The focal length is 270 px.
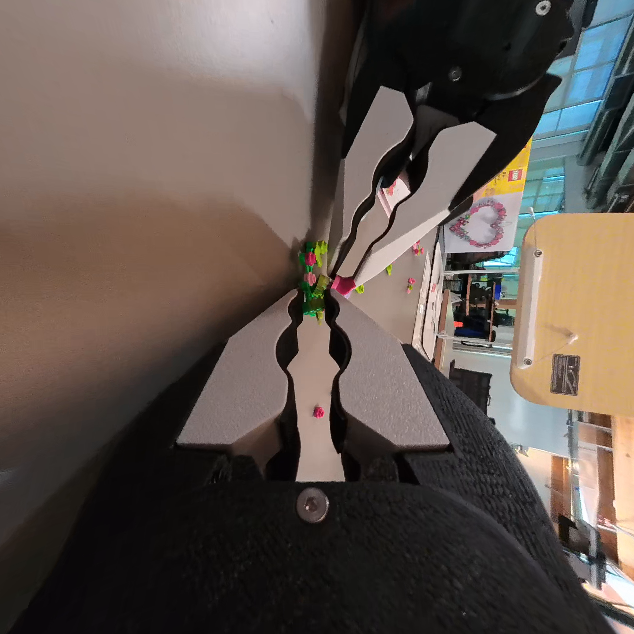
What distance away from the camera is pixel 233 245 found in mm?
113

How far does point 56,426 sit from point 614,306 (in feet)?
2.284

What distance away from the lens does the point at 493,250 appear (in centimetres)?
63.1

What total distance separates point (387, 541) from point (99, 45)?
0.130 metres

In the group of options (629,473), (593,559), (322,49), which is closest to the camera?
(322,49)

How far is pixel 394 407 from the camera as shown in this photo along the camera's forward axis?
73mm

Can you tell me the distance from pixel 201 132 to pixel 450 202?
117 millimetres

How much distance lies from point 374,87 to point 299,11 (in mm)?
52

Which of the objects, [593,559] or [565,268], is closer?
[565,268]

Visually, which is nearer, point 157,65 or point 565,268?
point 157,65

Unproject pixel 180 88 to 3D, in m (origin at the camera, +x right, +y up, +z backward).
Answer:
(-0.045, 0.075, -0.089)

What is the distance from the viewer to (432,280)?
0.531m

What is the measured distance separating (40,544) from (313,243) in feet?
0.478

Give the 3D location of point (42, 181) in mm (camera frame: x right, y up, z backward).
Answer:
(-65, 32, -63)

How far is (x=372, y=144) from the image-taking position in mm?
145

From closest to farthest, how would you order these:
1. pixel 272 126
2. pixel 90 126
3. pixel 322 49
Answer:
1. pixel 90 126
2. pixel 272 126
3. pixel 322 49

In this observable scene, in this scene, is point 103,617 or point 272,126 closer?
point 103,617

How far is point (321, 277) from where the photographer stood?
0.494ft

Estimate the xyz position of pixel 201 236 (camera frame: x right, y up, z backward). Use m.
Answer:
(-0.043, 0.029, -0.100)

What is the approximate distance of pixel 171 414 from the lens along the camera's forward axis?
0.071 m

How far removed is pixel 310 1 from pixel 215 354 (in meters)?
0.191

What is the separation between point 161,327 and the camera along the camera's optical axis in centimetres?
9.0

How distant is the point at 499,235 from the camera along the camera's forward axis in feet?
1.974
